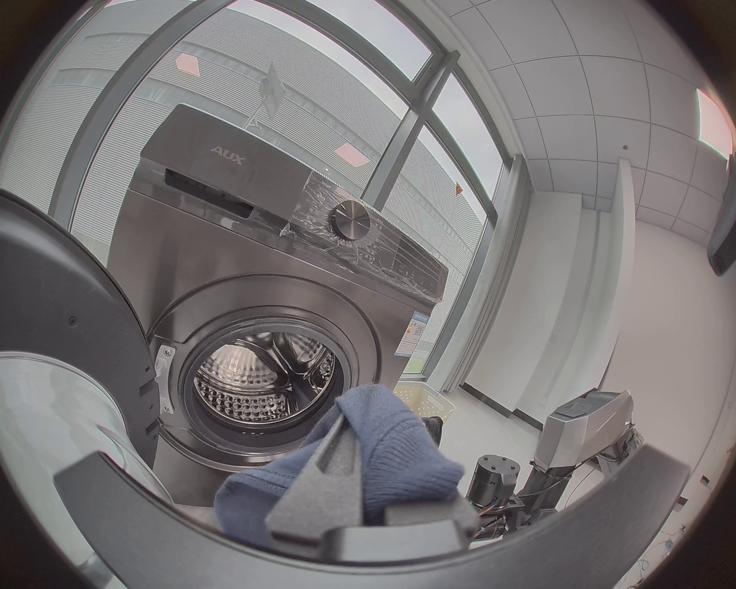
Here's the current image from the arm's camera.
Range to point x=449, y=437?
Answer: I'd say 44.1 in.
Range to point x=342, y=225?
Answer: I'd say 10.5 in.
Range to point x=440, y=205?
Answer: I'd say 58.4 in.
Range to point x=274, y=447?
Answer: I'd say 13.2 in.
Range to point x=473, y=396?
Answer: I'd say 81.7 in.
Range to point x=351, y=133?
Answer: I'd say 38.3 in.
